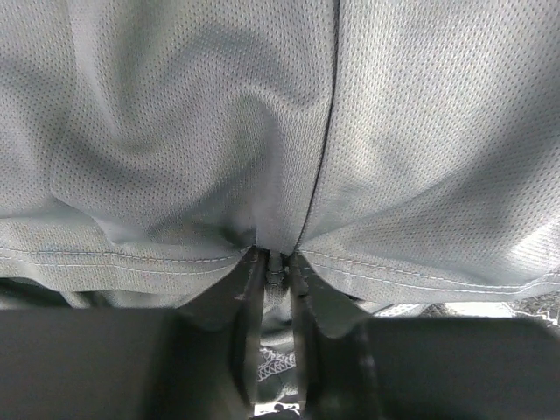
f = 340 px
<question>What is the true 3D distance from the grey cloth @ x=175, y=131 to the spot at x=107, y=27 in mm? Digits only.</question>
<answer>33</answer>
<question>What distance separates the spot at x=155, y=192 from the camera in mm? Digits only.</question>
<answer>118</answer>
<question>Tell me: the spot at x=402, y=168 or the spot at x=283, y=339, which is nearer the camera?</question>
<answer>spot at x=402, y=168</answer>
